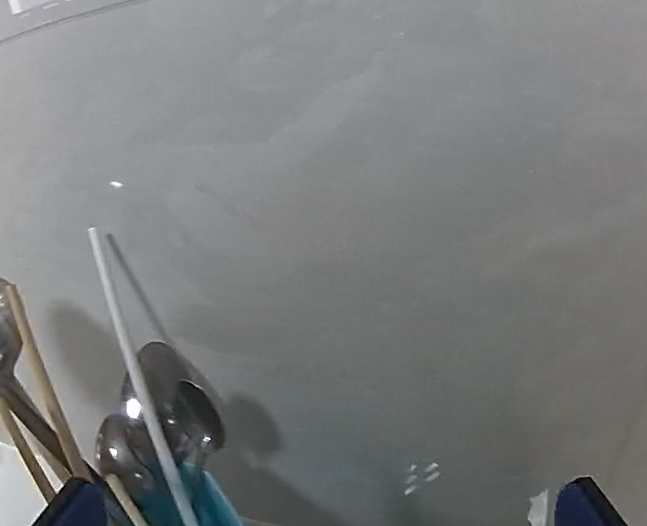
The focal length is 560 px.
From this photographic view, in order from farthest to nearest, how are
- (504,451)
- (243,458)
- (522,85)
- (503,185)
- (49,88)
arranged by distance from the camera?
(243,458) > (504,451) > (49,88) > (503,185) > (522,85)

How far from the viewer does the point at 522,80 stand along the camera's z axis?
15.9cm

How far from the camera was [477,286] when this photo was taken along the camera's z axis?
0.206 meters

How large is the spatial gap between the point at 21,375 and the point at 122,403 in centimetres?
6.9

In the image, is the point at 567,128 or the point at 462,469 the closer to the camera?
the point at 567,128

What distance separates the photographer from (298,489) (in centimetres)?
32.9

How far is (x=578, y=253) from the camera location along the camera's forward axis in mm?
184

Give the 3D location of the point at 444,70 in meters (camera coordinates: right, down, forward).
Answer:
(0.037, -0.060, 0.166)

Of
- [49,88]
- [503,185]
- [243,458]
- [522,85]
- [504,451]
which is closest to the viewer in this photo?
[522,85]

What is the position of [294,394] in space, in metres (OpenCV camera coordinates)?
(-0.014, 0.065, 0.274)

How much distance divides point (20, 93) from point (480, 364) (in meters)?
0.235

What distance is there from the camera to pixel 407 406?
254 millimetres

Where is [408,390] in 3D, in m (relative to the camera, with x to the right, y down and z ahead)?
(0.038, 0.057, 0.248)

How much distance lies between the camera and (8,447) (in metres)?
0.461

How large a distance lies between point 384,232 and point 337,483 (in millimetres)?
175

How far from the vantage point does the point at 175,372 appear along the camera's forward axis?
0.880ft

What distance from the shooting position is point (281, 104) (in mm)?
190

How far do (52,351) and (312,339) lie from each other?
188 mm

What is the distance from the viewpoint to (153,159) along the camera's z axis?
220 millimetres

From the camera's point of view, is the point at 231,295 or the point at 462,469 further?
the point at 462,469

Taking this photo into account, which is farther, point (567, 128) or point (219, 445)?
point (219, 445)

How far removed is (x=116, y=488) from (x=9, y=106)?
0.189 meters

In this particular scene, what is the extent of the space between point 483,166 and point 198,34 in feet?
0.352
